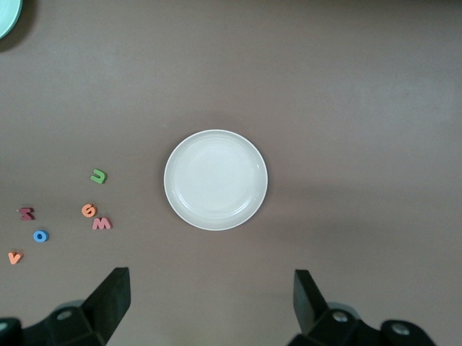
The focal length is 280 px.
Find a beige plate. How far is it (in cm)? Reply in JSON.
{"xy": [215, 181], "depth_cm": 55.5}
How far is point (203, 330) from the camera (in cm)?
62.6
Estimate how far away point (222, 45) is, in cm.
51.1
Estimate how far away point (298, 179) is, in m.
0.566
